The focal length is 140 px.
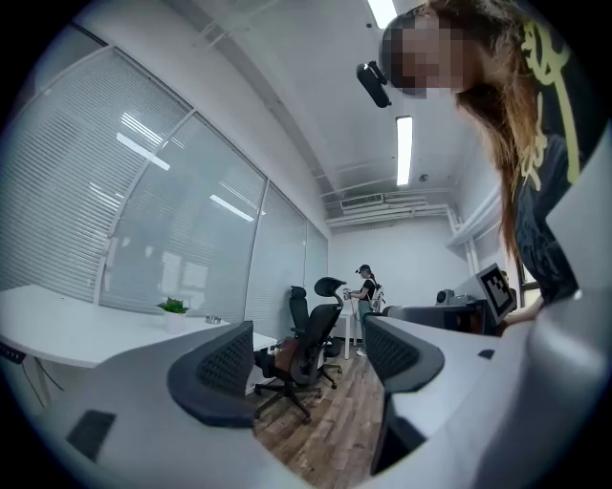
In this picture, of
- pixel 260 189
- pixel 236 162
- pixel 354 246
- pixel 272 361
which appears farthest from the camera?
pixel 354 246

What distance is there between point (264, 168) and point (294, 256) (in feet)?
4.03

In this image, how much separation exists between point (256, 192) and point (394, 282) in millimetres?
2895

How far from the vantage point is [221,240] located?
108.4 cm

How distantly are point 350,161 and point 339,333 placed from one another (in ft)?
11.21

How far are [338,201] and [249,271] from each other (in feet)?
9.48

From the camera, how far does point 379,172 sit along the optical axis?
255.3 centimetres

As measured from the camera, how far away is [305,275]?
2.25 m

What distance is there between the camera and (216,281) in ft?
3.29

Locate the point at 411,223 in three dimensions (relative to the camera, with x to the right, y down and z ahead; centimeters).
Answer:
(234.6, -48.3, 282.2)

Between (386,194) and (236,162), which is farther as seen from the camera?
(386,194)

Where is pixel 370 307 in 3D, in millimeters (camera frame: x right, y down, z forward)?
(1012, 993, 2104)

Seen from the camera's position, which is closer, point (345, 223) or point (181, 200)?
point (181, 200)

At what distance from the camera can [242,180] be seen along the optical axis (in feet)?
4.35

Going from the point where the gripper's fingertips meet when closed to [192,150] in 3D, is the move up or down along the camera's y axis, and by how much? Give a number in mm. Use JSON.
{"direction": "up", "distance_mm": 805}

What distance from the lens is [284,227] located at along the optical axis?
1904 mm

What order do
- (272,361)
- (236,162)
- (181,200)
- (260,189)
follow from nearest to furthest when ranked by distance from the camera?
1. (181,200)
2. (272,361)
3. (236,162)
4. (260,189)

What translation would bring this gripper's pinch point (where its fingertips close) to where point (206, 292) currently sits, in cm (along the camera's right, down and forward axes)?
(-75.8, 29.9, 80.3)

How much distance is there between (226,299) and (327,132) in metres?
2.58

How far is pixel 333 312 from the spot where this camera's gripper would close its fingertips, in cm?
103.3

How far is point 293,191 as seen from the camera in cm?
215.8

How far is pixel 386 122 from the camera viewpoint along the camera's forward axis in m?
1.60

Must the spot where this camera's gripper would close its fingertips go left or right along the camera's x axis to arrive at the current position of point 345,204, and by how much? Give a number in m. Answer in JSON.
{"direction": "right", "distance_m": 0.815}

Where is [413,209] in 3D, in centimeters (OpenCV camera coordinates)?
(210.3, -71.0, 244.2)

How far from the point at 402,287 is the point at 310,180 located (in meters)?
2.86

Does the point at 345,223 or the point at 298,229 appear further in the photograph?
the point at 345,223

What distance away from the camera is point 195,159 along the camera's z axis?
2.845 ft
